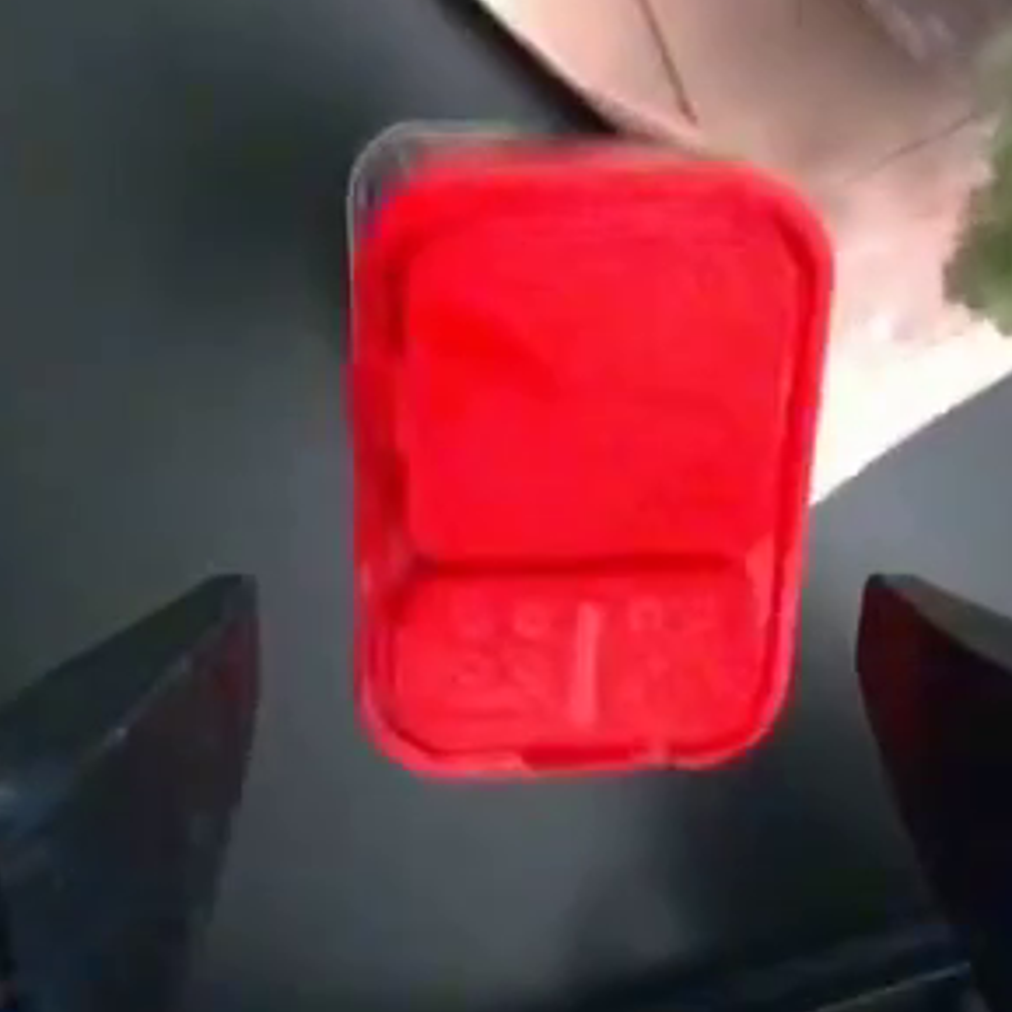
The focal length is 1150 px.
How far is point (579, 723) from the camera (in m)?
0.121
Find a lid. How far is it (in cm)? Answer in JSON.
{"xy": [593, 288], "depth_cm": 10.6}
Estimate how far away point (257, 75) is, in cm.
18.0
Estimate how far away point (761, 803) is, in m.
0.229
